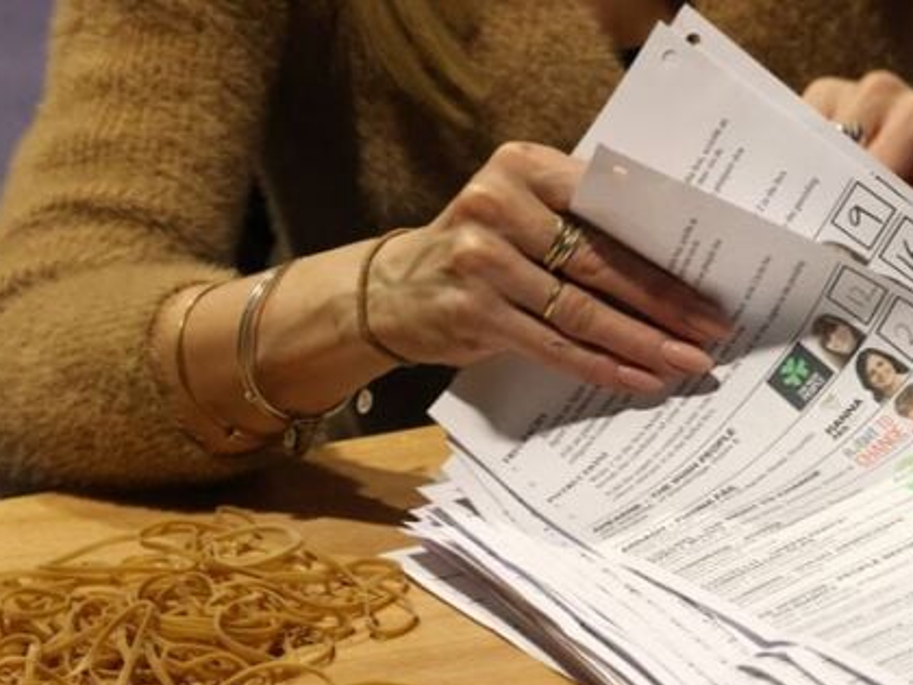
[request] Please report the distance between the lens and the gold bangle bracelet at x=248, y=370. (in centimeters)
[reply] 108.2 cm
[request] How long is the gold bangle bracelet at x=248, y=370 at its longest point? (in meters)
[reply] 0.065 m
